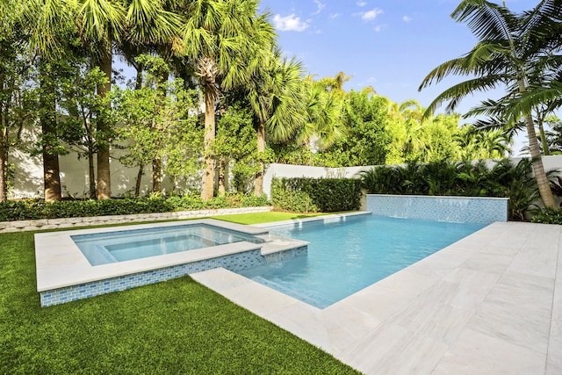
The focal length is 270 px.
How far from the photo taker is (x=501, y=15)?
8.90 metres

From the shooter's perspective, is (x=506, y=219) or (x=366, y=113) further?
(x=366, y=113)

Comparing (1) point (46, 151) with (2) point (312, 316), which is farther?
(1) point (46, 151)

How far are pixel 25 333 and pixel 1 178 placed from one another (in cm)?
708

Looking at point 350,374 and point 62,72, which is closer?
point 350,374

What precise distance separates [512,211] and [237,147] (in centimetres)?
1099

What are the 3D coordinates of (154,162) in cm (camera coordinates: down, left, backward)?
(-100, 497, -1077)

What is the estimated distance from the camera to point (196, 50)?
9.68 m

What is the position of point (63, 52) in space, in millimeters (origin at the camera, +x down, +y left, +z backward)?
(-3930, 6316, -7945)

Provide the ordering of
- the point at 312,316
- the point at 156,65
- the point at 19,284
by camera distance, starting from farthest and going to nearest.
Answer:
1. the point at 156,65
2. the point at 19,284
3. the point at 312,316

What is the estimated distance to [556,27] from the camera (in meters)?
8.30

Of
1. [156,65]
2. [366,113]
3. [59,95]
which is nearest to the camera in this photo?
[59,95]

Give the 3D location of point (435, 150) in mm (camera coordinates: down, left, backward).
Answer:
(-3137, -13106, -23250)

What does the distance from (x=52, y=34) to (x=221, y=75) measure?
539 cm

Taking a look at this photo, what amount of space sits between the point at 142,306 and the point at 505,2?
13.1m

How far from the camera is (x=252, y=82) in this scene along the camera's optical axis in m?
12.2

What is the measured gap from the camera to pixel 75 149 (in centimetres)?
1017

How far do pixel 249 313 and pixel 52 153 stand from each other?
8841mm

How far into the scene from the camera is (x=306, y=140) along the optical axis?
54.4ft

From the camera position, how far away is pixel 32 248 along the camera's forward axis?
5.66 m

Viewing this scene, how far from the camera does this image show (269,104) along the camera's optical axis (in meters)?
12.9

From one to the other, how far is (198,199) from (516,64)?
12.0 m

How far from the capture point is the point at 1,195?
23.9 ft
